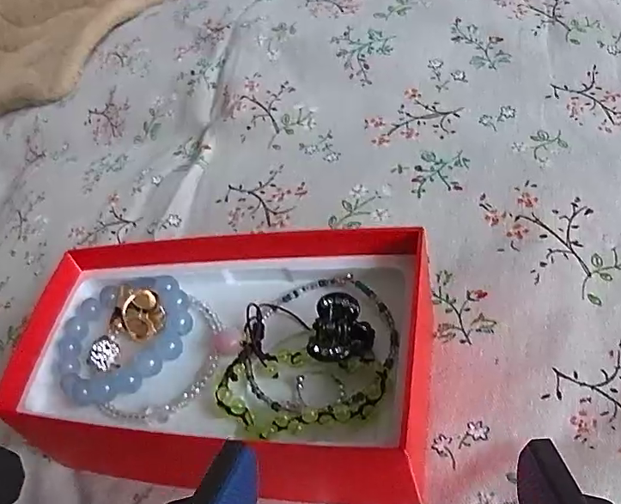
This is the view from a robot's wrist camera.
Estimate how far from the lens pixel (x=106, y=89) is. Measure in millimeters. A rough figure will do. about 451 mm
Tell me the distance between the camera and pixel (x=325, y=495). Measure in millimeters. A rough figure will do. about 181 mm
Tell me the distance between the camera and pixel (x=123, y=111). Measure in millimeters. A rough figure will do. about 433 mm
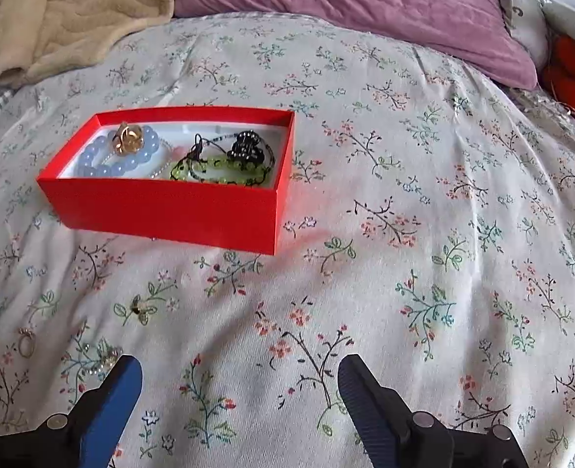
Estimate how far from the lens pixel (x=23, y=232) is. Measure in millimeters. A rough figure will do. about 198 mm
Tell me the distance between the camera and pixel (x=134, y=120). Measure in millimeters. A rough figure will do. about 227 mm
Tell me the distance between the camera and pixel (x=418, y=398). Measure in millimeters. A rough figure will do. about 141 mm
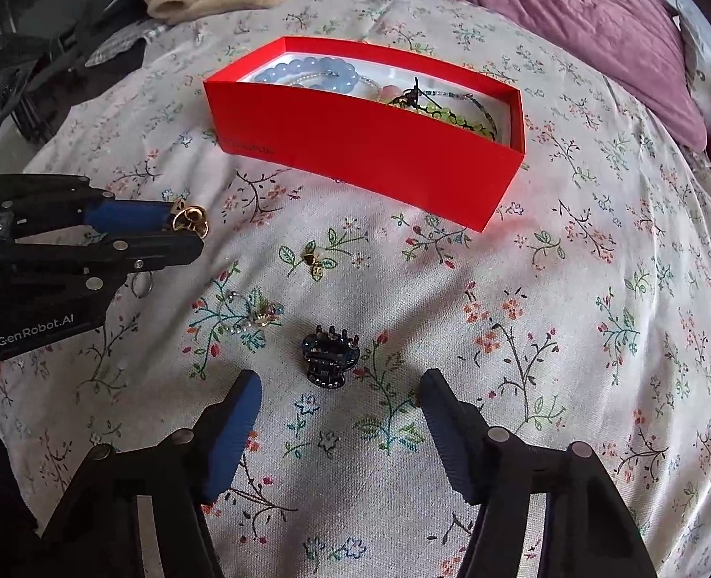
Estimate how far from the lens pixel (x=336, y=273) is. Measure in millimeters. A rough figure will do. about 145 mm
Tell me the distance between the camera and pixel (x=504, y=94). Measure in millimeters. A rough figure will do. about 157 mm
Tell me the distance between the camera and pixel (x=186, y=323). Measure in millimeters. A rough figure will do. about 128 mm
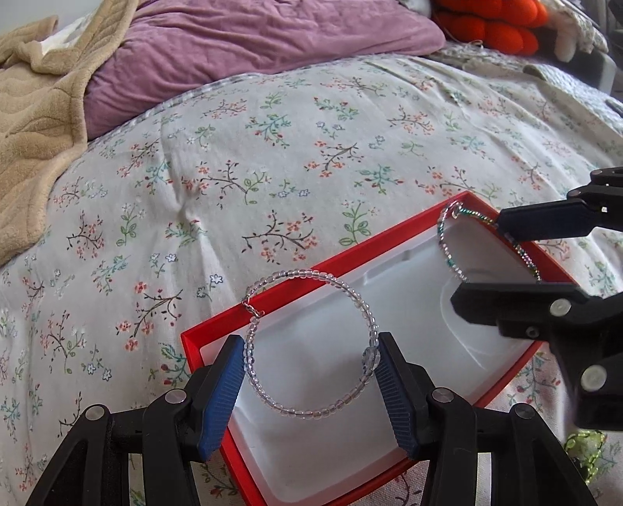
Estimate how far from the lens pixel (x=480, y=231) is. Measure in millimeters. A rough figure will do. about 154 mm
Tell me the distance between the camera and pixel (x=101, y=348). Measure in millimeters. A rough figure will do. about 165 mm
Tell me the distance between the camera and pixel (x=270, y=58). Measure in millimeters. A rough figure will do. about 427 mm
